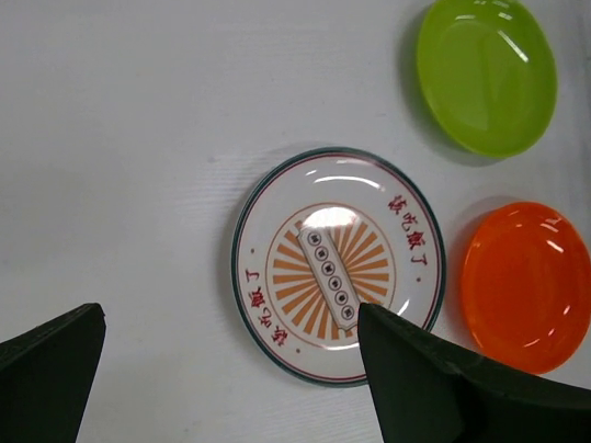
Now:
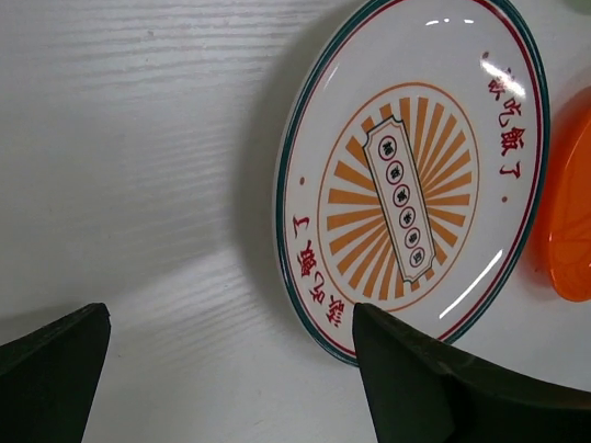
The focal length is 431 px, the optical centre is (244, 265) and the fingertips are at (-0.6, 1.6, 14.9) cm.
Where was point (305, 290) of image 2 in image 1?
[254, 316]
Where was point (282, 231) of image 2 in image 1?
[235, 274]
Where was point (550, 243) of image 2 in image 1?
[468, 316]
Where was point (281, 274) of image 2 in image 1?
[235, 301]
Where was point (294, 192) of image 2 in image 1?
[246, 256]
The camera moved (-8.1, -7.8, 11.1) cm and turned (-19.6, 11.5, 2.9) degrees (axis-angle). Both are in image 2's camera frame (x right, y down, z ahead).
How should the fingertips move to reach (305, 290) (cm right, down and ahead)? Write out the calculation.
Match in image 1: (254, 316)
Lens distortion: small
Corrected for the turn = (254, 316) rotated by (19.6, -11.5, -2.9) degrees = (164, 168)
Disparity in x = 164 - 305 = -141 px
Pixels from centre = 164 - 244 = -80 px
Depth = (focal length × move right - pixels from centre × move ahead) / disparity = (431 × (-8.1) - (-80) × 11.1) / (-141) = (-3491.1 - (-888)) / (-141) = -2603.1 / (-141) = 18.5 cm
Right of the camera = (x - centre x) × depth / focal length = (305 - 244) × 18.5 / 431 = 2.6 cm
Down from the camera = (y - centre y) × depth / focal length = (290 - 265) × 18.5 / 431 = 1.1 cm
Offset = (right, down, depth) - fingertips = (2.6, 1.1, 18.5) - (-0.6, 1.6, 14.9) = (3.2, -0.5, 3.6) cm
If I closed now, would that point be between the fingertips? no
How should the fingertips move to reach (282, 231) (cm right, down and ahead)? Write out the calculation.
Match in image 1: (235, 274)
Lens distortion: small
Corrected for the turn = (235, 274) rotated by (19.6, -11.5, -2.9) degrees = (140, 122)
Disparity in x = 140 - 282 = -142 px
Pixels from centre = 140 - 244 = -104 px
Depth = (focal length × move right - pixels from centre × move ahead) / disparity = (431 × (-8.1) - (-104) × 11.1) / (-142) = (-3491.1 - (-1154.4)) / (-142) = -2336.7 / (-142) = 16.5 cm
Right of the camera = (x - centre x) × depth / focal length = (282 - 244) × 16.5 / 431 = 1.5 cm
Down from the camera = (y - centre y) × depth / focal length = (231 - 265) × 16.5 / 431 = -1.3 cm
Offset = (right, down, depth) - fingertips = (1.5, -1.3, 16.5) - (-0.6, 1.6, 14.9) = (2.1, -2.9, 1.6) cm
If I closed now, would that point be between the fingertips? no
